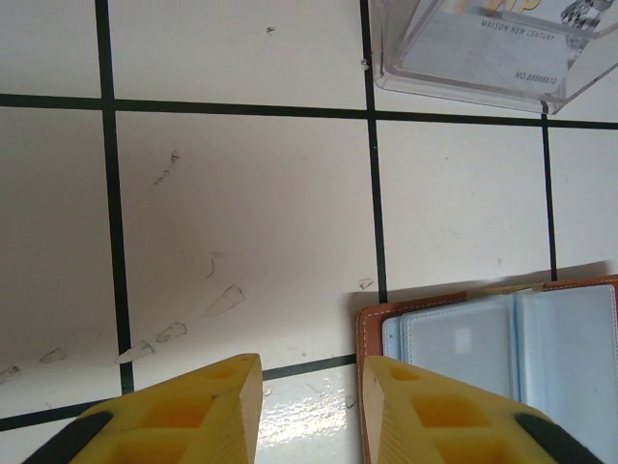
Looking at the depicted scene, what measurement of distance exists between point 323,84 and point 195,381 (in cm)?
12.2

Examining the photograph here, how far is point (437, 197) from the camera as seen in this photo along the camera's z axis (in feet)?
0.561

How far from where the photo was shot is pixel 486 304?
16.7 cm

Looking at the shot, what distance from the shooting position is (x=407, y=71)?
0.533 ft

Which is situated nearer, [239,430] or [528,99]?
[239,430]

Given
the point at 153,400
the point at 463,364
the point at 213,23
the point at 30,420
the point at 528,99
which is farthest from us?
the point at 528,99

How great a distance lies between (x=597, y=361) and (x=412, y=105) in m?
0.157

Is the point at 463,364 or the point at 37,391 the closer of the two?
the point at 37,391

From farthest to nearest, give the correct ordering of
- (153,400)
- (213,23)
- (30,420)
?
(213,23) > (30,420) > (153,400)

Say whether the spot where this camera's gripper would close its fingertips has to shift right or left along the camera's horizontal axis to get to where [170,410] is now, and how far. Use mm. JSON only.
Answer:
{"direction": "left", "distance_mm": 27}

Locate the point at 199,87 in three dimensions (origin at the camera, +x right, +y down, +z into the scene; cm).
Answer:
(-3.9, -5.3, 13.8)

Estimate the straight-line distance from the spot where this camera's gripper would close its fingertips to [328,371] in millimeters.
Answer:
63

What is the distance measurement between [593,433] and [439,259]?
0.393 feet

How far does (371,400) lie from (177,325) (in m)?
0.079

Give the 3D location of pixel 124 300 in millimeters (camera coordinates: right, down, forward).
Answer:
(-62, 22, 128)

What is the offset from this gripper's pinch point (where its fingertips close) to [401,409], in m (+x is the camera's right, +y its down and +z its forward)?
(0.015, -0.004, -0.029)

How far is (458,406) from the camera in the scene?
0.069 metres

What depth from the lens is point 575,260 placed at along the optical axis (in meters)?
0.199

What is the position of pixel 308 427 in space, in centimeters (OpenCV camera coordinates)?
(0.1, 7.6, 14.9)

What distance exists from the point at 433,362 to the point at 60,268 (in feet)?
0.467

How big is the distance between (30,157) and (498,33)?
179mm

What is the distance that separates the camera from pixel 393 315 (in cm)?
15.5

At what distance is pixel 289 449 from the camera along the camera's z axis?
0.480 ft

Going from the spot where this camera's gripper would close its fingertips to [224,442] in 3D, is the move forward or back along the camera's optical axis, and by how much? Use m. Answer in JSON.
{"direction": "back", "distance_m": 0.034}

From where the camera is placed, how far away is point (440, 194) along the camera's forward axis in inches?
6.75

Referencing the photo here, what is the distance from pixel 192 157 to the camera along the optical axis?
5.38 inches
